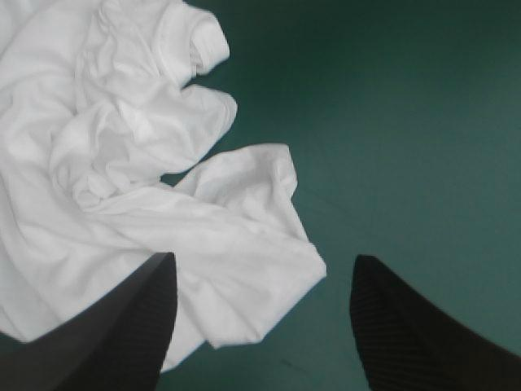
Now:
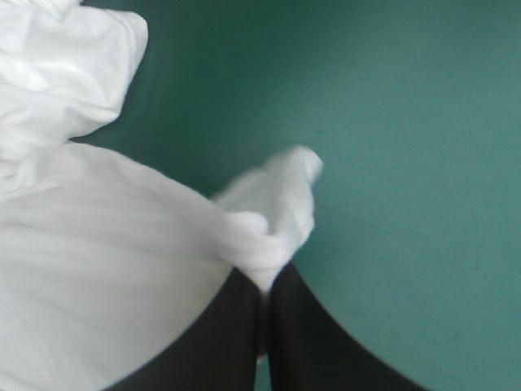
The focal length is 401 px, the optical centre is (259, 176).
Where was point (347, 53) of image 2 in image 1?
[406, 124]
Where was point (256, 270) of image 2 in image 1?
moved
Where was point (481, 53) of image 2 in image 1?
[508, 139]
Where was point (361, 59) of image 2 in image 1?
[417, 130]
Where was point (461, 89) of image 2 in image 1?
[491, 163]
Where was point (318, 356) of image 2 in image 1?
on the gripper
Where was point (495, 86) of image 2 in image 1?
[517, 165]
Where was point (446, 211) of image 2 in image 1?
[470, 257]
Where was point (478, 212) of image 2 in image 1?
[495, 261]
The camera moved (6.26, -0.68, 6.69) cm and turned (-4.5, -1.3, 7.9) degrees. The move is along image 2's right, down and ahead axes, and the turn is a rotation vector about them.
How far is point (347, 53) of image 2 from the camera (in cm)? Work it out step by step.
Match in image 1: (406, 124)
Lens distortion: small
Corrected for the turn = (406, 124) rotated by (4.5, 1.3, -7.9) degrees = (408, 70)
Parallax in x = 408 - 347 = 61 px
Pixels from centre = 408 - 259 = 149 px
Depth = (focal length * move right - pixels from centre * move ahead) / parallax = (401 * 6.26 - 149 * 6.69) / 61 = (2510.26 - 996.81) / 61 = 1513.45 / 61 = 24.8 cm
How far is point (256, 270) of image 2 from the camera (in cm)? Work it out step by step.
Match in image 1: it moved, so can't triangulate
Estimated depth ~ 10.5 cm
